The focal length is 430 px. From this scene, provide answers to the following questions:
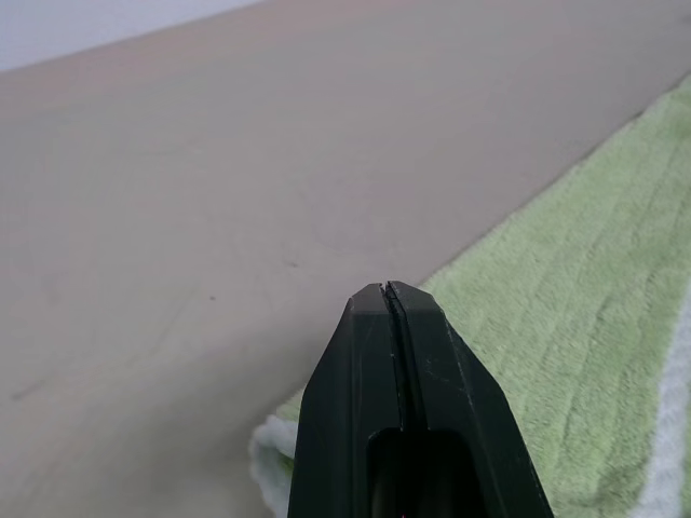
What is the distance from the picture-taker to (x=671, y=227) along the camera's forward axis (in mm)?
189

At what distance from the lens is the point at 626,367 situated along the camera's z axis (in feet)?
0.478

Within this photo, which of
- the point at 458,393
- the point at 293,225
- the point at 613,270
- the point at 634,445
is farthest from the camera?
the point at 293,225

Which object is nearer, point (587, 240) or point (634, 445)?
point (634, 445)

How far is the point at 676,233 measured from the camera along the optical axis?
0.607 feet

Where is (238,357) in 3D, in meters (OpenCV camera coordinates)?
(-0.044, 0.040, 0.176)

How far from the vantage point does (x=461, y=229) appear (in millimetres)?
215

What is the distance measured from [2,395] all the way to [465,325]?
7.59 inches

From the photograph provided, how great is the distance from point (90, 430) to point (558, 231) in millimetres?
212

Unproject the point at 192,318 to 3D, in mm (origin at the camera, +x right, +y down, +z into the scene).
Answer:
(-70, 27, 195)

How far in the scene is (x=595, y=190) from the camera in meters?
0.210

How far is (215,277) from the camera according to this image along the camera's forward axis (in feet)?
0.696

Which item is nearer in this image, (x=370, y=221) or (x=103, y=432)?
(x=103, y=432)

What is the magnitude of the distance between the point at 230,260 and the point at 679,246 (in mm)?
206

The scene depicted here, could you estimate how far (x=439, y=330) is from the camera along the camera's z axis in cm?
7.2

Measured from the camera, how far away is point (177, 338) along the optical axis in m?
0.187

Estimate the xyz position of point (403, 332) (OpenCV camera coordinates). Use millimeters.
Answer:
(10, 12, 73)

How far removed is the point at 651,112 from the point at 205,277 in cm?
28.5

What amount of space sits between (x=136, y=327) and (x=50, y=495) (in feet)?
0.235

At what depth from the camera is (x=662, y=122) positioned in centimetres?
25.2

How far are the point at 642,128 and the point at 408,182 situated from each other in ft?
0.466

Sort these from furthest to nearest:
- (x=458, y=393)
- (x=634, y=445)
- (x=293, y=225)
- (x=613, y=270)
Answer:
(x=293, y=225) → (x=613, y=270) → (x=634, y=445) → (x=458, y=393)

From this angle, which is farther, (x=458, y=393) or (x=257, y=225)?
(x=257, y=225)
